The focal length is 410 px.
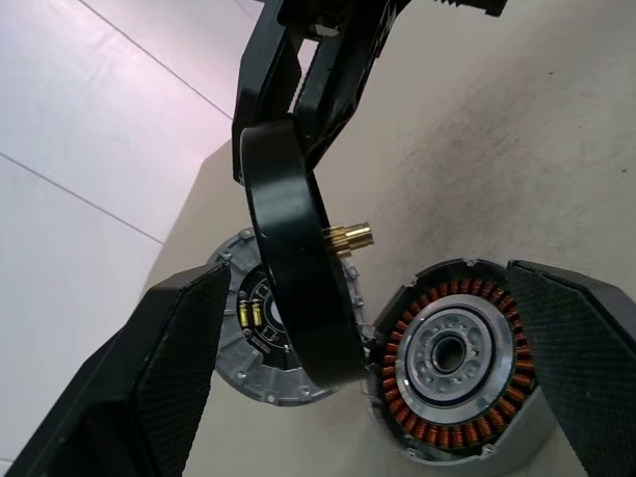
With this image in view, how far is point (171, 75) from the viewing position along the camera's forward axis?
2.571ft

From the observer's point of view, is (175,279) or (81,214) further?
(81,214)

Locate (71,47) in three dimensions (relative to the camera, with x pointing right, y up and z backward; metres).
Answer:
(-0.416, 0.324, -0.679)

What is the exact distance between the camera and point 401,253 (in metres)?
0.262

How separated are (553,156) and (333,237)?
169mm

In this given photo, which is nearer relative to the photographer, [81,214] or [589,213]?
[589,213]

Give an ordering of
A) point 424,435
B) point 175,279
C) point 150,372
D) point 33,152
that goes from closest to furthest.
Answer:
point 150,372 → point 175,279 → point 424,435 → point 33,152

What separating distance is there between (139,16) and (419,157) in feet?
2.364

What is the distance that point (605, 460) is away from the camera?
0.067 meters

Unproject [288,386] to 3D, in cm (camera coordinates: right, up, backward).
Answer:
(-1.2, -6.0, -16.2)

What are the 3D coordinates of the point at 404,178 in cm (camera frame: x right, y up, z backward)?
(6.5, 4.4, -29.9)

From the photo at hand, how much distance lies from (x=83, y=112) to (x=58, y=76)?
67 mm

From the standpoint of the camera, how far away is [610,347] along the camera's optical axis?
0.064 m

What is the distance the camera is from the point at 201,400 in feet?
0.270

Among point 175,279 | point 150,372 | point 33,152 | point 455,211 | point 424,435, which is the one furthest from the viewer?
point 33,152

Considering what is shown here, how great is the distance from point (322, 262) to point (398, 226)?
0.627 ft

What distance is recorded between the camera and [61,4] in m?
0.682

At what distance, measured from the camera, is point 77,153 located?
65.4 centimetres

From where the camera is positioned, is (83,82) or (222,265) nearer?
(222,265)

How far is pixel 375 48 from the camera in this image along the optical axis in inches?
5.35

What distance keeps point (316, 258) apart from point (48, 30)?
0.799 metres

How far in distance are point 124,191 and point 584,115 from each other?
66.9 cm

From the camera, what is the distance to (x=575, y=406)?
7.6cm
